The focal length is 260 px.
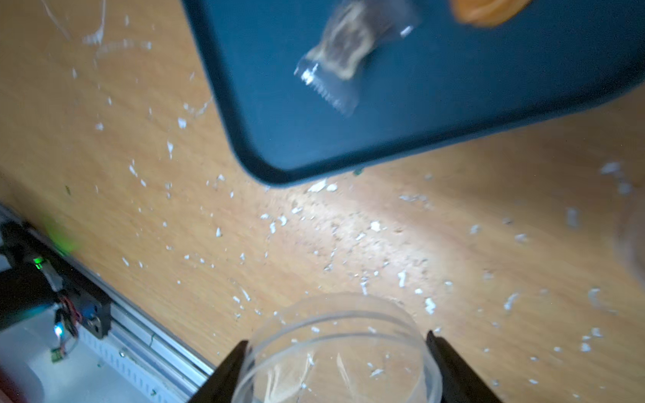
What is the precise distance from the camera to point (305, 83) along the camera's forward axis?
0.157 metres

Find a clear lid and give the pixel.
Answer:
(336, 376)

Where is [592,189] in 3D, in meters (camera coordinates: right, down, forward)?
(0.130, -0.005, 0.116)

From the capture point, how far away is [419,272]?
0.161 m

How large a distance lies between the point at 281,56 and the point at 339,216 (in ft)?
0.326

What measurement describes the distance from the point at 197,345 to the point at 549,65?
0.357m

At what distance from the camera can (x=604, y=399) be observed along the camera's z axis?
0.447 ft

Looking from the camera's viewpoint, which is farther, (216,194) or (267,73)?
(216,194)

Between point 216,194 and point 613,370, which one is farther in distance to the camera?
point 216,194

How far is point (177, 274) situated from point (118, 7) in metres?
0.213

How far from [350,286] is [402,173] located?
0.086m

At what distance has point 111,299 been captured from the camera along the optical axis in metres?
0.326

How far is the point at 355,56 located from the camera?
0.129m

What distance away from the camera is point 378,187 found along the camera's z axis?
158 millimetres

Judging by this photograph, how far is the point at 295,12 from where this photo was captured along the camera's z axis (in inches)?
5.83

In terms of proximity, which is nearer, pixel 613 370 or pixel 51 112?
pixel 613 370

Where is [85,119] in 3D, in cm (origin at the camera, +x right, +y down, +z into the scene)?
(-22.2, -7.1, 25.5)

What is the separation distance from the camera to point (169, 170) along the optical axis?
0.227 m
